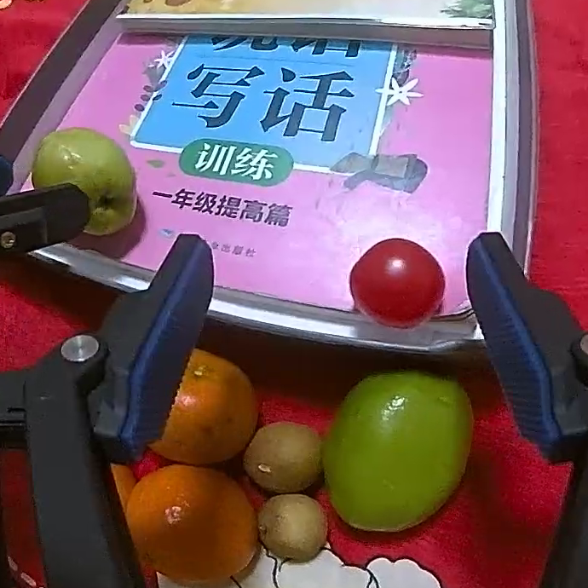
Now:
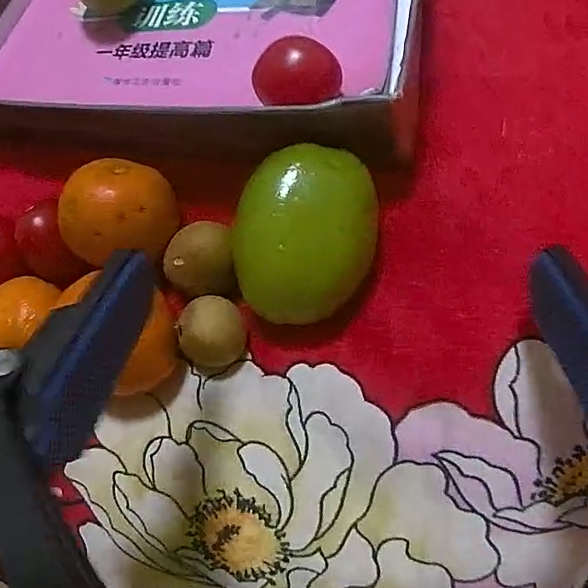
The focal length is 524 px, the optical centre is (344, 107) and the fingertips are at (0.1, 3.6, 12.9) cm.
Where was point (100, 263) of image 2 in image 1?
[179, 460]
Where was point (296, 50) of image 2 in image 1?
[398, 259]
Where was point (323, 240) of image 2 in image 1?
[424, 473]
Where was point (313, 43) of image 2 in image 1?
[416, 250]
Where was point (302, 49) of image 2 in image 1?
[405, 258]
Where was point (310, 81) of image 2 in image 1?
[414, 297]
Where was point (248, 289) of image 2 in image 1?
[341, 505]
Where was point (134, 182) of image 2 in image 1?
[218, 390]
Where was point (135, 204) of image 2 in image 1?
[222, 417]
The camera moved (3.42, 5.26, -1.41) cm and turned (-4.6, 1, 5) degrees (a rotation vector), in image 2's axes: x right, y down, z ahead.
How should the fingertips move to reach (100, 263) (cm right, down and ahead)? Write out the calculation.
In image 1: (179, 460)
Lens distortion: too large to triangulate
Depth by eye: about 15.3 cm
Right of the camera: about -8.0 cm
Down from the camera: about 5.1 cm
Offset = (right, down, depth) - fingertips = (-8.0, 5.1, 15.3) - (0.1, 3.6, 12.9) = (-8.1, 1.5, 2.4) cm
Is that point where the fingertips would close? no
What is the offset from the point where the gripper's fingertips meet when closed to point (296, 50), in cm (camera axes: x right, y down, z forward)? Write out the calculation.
In image 1: (398, 259)
Lens distortion: small
Corrected for the turn = (398, 259) rotated by (4.6, -1, -5) degrees = (399, 209)
Shift in y = 209 - 50 = 159 px
Pixels from centre = 209 - 107 = 102 px
Depth = (focal length * move down - pixels from centre * move ahead) / shift = (524 * 5.26 - 102 * (-1.41)) / 159 = (2756.24 - (-143.82)) / 159 = 2900.06 / 159 = 18.2 cm
Right of the camera = (x - centre x) * depth / focal length = (296 - 344) * 18.2 / 524 = -1.7 cm
Down from the camera = (y - centre y) * depth / focal length = (50 - 107) * 18.2 / 524 = -2.0 cm
Offset = (right, down, depth) - fingertips = (-1.7, -2.0, 18.2) - (0.1, 3.6, 12.9) = (-1.8, -5.6, 5.3) cm
Is that point where the fingertips would close? no
